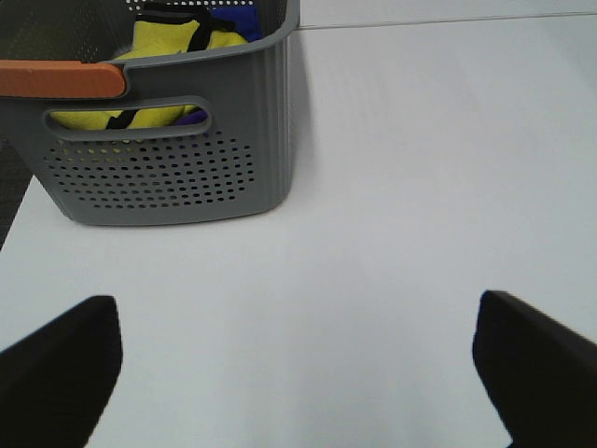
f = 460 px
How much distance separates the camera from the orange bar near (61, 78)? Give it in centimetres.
28.6 centimetres.
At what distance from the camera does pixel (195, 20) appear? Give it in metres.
0.503 metres.
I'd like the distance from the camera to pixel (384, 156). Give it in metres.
0.484 metres.
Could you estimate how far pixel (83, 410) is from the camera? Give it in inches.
4.0 inches.
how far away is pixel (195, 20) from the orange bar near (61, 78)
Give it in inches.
9.9 inches.
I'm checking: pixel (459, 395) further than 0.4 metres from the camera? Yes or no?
No.
